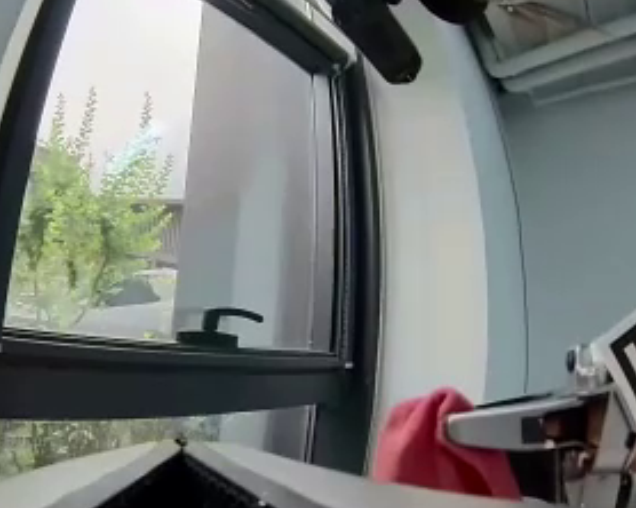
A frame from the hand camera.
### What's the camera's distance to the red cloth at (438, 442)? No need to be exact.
0.27 metres

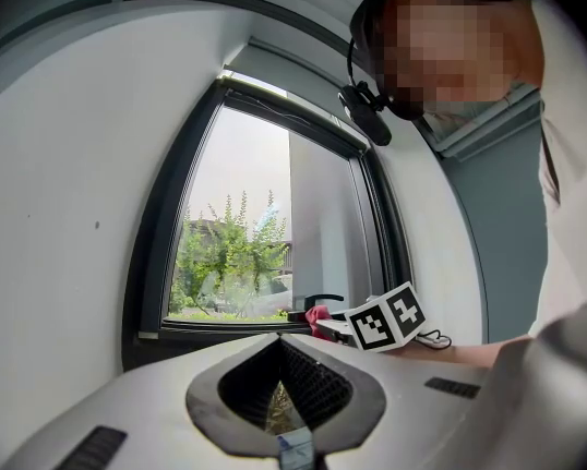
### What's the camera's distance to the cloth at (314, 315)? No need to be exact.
0.32 metres

